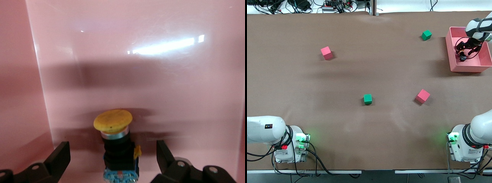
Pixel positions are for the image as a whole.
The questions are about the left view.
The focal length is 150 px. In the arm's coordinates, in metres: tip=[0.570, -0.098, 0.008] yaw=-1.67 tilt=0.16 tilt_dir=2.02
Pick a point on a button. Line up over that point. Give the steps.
Button: pixel (117, 146)
Where the gripper would land: (113, 145)
Gap right in the image ≈ 0.005 m
Gap up in the image ≈ 0.008 m
Image right, in the arm's axes = (cos(yaw), sin(yaw)) = (cos(-1.67), sin(-1.67)) = (-0.099, -0.995)
Image up, in the arm's axes = (-sin(yaw), cos(yaw)) = (0.995, -0.099)
Move = gap right × image right + gap up × image up = 0.005 × (-0.099, -0.995) + 0.008 × (0.995, -0.099) = (0.007, -0.006) m
Target = tip + move = (0.570, -0.098) + (0.007, -0.006) = (0.577, -0.104) m
Distance to move = √(0.007² + (-0.006)²) = 0.009 m
Lined up before moving (within 0.02 m)? 0.009 < 0.02, so yes
